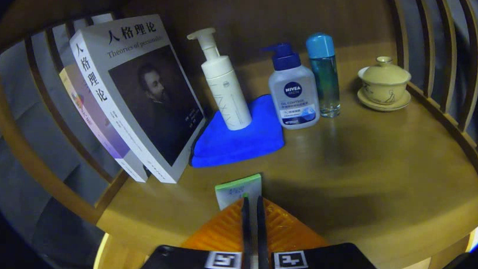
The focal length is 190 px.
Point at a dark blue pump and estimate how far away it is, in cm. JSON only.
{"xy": [292, 91], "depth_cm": 23.4}
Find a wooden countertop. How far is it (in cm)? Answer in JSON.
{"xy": [372, 164], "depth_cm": 18.0}
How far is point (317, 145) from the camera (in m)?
0.23
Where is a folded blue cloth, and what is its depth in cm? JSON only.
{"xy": [238, 140], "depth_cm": 25.6}
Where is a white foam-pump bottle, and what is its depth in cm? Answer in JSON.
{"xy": [223, 82], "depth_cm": 25.4}
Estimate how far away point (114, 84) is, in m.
0.17
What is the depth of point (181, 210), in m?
0.20
